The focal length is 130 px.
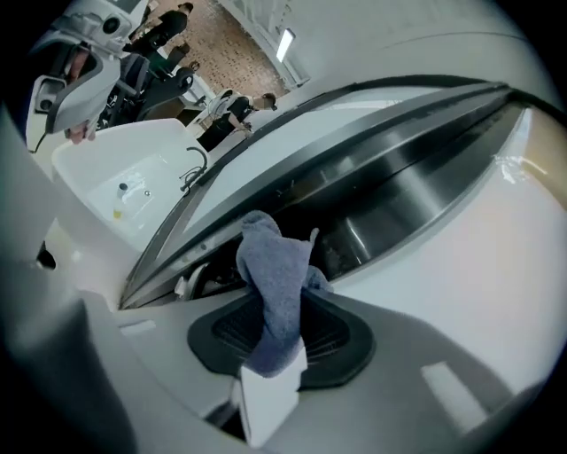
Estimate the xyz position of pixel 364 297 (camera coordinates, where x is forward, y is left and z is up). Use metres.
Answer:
(0.096, -0.069, -0.064)

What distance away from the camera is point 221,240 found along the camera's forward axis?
0.178m

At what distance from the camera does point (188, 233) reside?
0.239m

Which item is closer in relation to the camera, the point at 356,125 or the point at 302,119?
the point at 356,125

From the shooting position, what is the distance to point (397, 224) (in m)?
0.104

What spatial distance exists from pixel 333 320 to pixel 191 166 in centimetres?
172.9

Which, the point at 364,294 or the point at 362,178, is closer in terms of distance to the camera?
the point at 364,294

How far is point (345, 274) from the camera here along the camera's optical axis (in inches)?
4.33

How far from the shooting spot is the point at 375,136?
140 millimetres

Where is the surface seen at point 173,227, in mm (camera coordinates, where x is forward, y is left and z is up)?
(973, 973, -37)

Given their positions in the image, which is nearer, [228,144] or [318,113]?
[318,113]

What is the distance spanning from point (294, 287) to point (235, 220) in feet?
0.462

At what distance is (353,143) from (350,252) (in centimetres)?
14.0

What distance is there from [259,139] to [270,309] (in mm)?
1739

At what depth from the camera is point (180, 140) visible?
1.134 m

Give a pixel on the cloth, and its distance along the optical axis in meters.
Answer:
[272, 293], 0.091 meters

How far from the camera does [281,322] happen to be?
89 millimetres

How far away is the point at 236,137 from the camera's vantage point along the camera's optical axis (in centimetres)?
210.5
